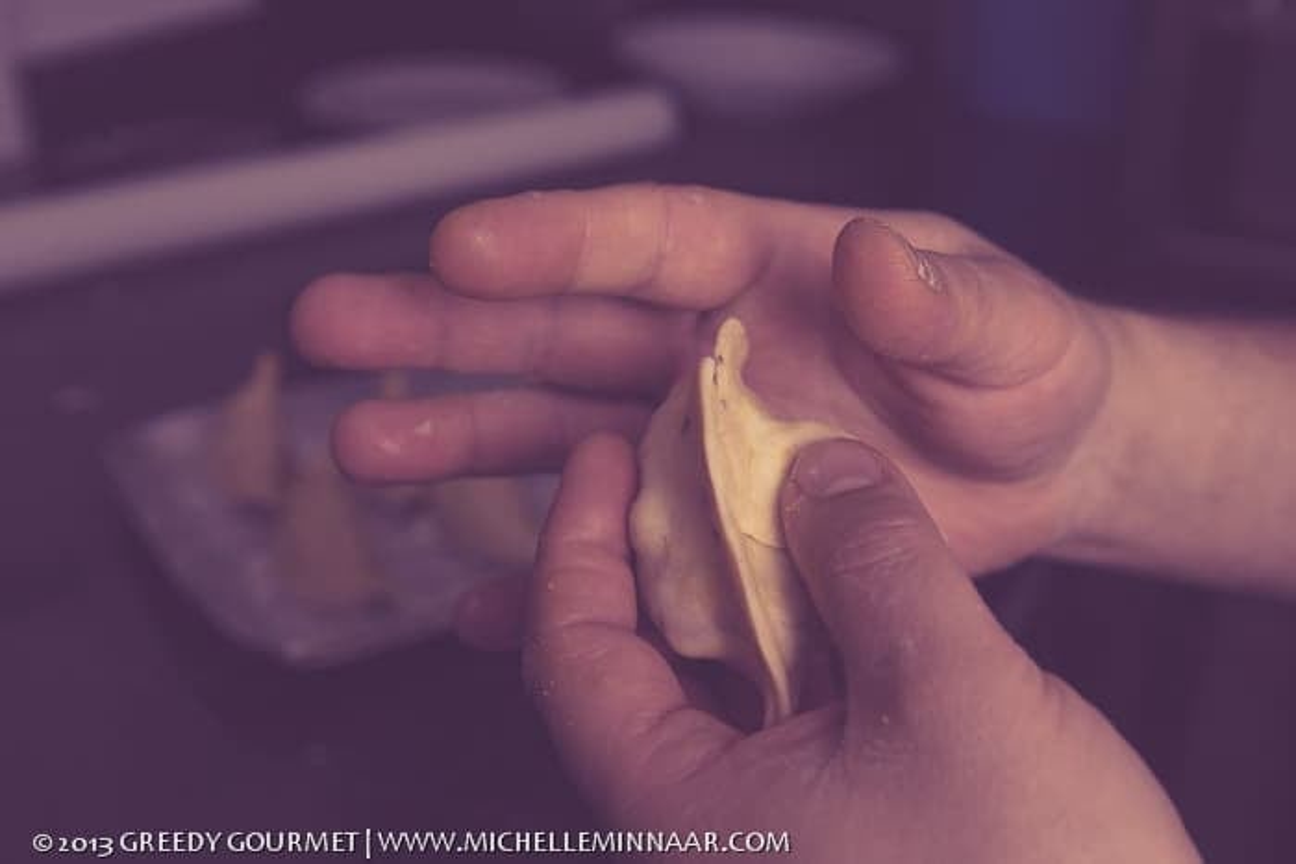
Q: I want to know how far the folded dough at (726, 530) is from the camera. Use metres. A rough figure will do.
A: 0.41 metres
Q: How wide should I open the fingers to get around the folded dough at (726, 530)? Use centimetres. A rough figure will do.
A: 4 centimetres
